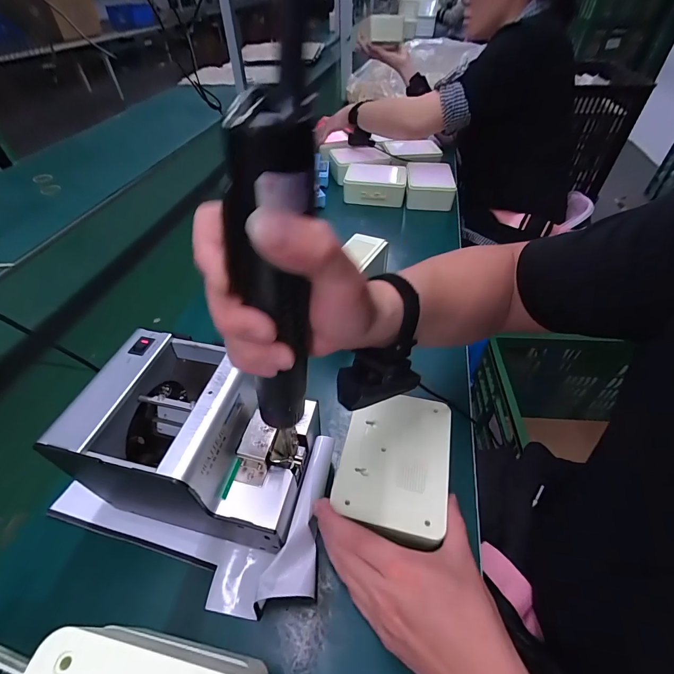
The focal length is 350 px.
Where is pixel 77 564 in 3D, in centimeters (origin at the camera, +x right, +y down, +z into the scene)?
(-23.9, 20.9, 32.1)

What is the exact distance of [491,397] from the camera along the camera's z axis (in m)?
0.951

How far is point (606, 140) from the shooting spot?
4.161ft

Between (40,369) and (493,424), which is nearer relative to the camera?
(40,369)

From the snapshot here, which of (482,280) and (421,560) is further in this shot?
(482,280)

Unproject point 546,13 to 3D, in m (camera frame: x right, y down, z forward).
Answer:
(0.426, -0.656, 0.709)

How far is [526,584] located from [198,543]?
13.30 inches

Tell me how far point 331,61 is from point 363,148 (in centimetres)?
177.2

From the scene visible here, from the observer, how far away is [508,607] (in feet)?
1.175

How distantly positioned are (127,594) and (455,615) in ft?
0.896

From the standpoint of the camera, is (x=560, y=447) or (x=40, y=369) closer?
(x=40, y=369)

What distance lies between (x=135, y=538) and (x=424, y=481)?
28.5cm

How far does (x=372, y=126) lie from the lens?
809 millimetres

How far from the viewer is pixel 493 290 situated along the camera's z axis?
1.098 feet

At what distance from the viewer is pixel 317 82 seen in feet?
7.161

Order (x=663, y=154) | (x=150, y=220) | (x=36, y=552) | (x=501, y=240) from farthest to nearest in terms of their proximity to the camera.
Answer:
(x=663, y=154)
(x=150, y=220)
(x=501, y=240)
(x=36, y=552)

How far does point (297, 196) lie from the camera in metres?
0.144

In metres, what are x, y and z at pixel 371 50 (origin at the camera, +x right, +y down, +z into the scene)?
(0.095, -0.796, 0.970)

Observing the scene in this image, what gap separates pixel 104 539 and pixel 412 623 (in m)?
0.294

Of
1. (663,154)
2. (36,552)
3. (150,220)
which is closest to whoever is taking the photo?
(36,552)

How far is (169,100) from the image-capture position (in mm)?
1216

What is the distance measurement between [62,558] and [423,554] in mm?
327

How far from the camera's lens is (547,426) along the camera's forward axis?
1.189 m
